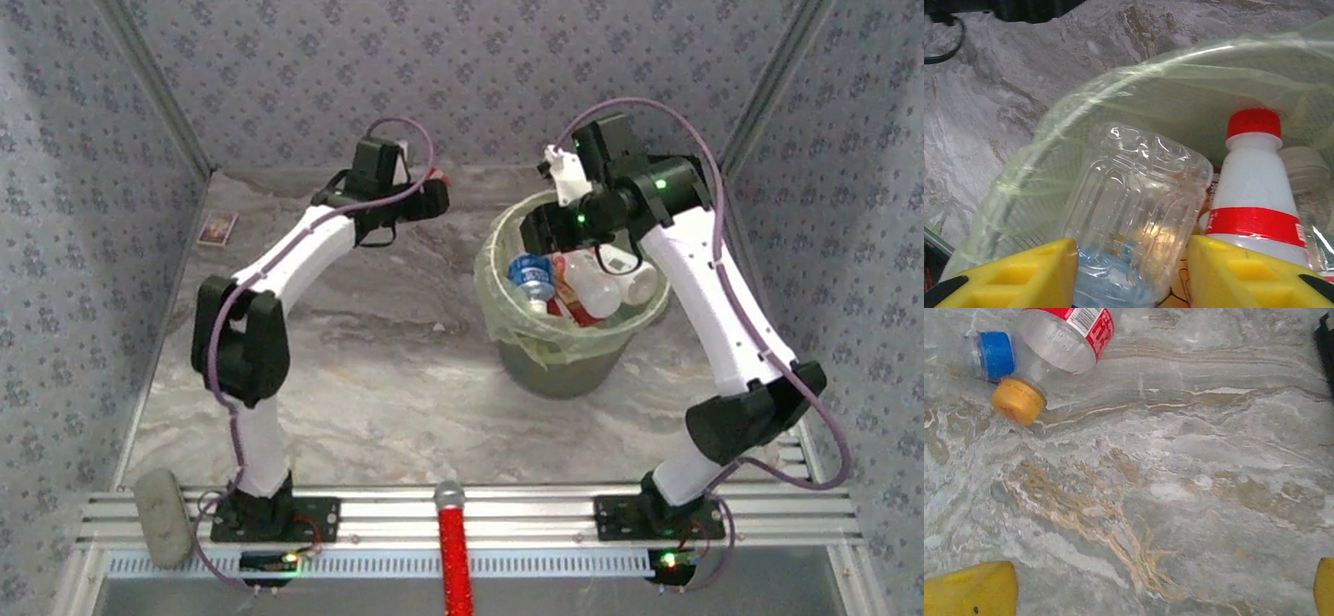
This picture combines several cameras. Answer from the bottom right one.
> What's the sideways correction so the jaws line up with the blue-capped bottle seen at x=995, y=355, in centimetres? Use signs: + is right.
-11.0
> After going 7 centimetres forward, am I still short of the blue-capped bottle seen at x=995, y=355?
yes
